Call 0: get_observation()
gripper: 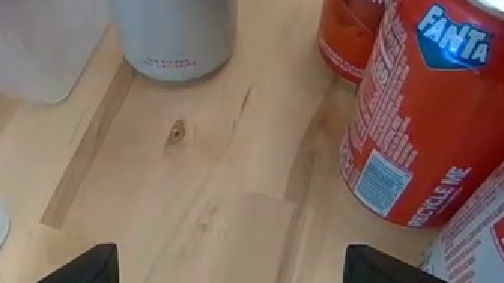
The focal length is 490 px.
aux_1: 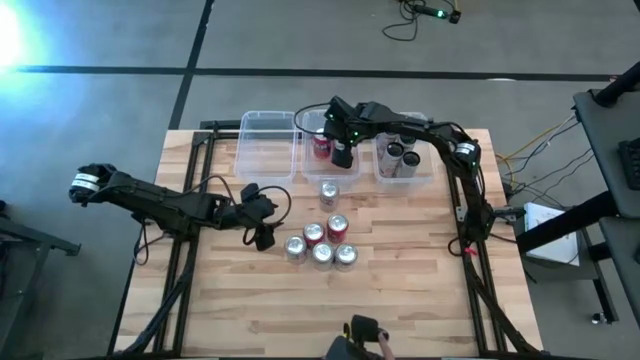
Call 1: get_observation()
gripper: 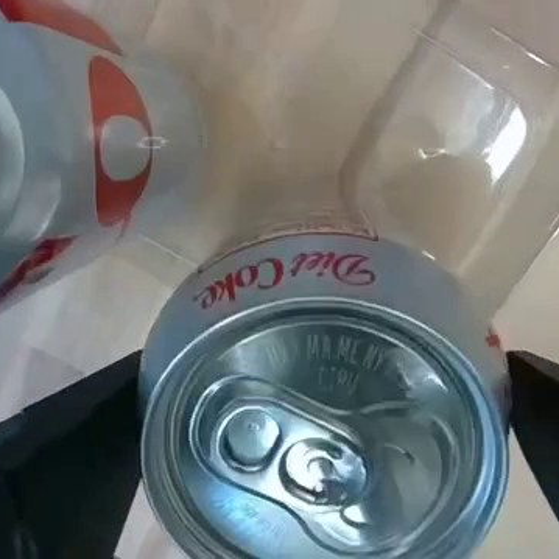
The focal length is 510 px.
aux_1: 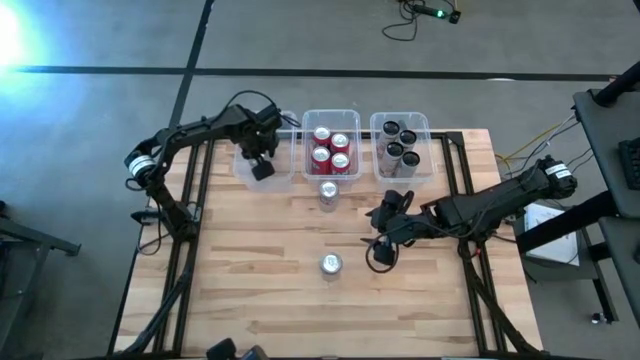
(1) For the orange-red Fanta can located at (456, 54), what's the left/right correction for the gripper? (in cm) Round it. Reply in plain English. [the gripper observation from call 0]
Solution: Roughly 6cm to the right for the orange-red Fanta can located at (456, 54).
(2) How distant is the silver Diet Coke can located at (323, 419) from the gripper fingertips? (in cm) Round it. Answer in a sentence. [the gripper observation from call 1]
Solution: That's about 3cm.
